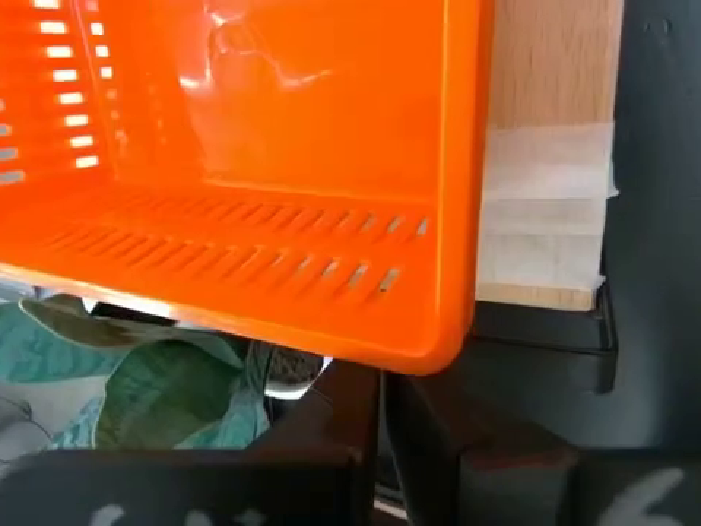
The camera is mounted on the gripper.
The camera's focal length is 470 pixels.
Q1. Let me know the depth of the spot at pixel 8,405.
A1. Approx. 161.1 cm.

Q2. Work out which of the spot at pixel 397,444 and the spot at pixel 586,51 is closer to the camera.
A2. The spot at pixel 397,444.

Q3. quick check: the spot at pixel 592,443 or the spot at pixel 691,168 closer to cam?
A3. The spot at pixel 691,168.

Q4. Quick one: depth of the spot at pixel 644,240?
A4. Approx. 27.9 cm.

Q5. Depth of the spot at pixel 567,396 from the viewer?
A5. Approx. 33.0 cm.

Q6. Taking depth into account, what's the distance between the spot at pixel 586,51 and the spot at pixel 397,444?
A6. Approx. 13.0 cm.

